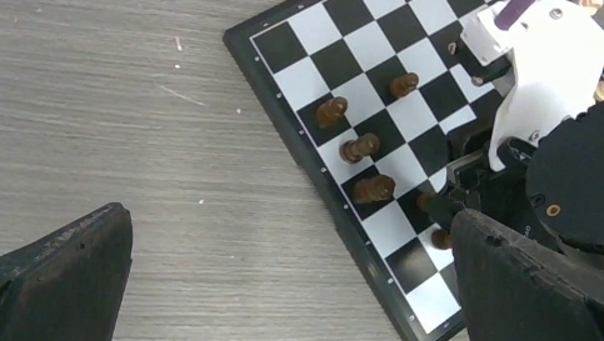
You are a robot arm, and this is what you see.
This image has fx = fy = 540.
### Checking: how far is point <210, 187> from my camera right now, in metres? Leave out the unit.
0.393

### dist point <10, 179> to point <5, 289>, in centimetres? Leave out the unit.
31.6

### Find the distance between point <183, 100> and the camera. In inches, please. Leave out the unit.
15.6

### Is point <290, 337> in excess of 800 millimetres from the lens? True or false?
False

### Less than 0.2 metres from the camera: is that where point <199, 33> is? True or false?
False

